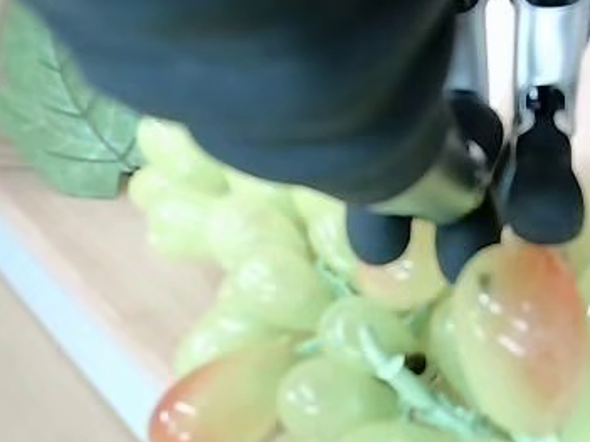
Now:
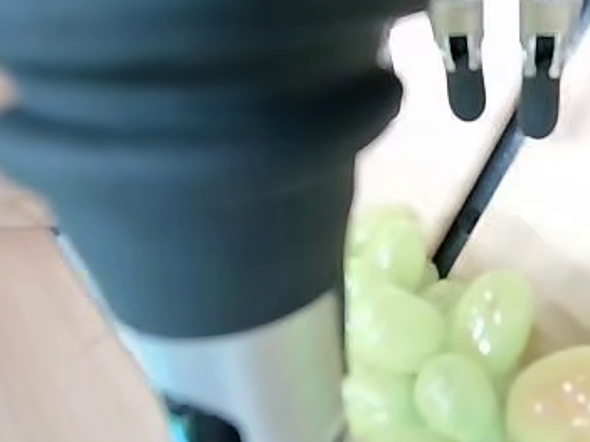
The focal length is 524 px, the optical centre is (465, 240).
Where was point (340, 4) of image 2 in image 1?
on the gripper
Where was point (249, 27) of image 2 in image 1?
on the gripper
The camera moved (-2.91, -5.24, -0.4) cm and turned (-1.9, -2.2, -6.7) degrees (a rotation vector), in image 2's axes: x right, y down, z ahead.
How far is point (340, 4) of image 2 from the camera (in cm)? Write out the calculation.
Same point in image 1: it moves with the camera, so can't triangulate
Depth by eye ≈ 4.7 cm
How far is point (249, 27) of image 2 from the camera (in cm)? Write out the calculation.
Same point in image 1: it moves with the camera, so can't triangulate
Depth by eye ≈ 4.2 cm
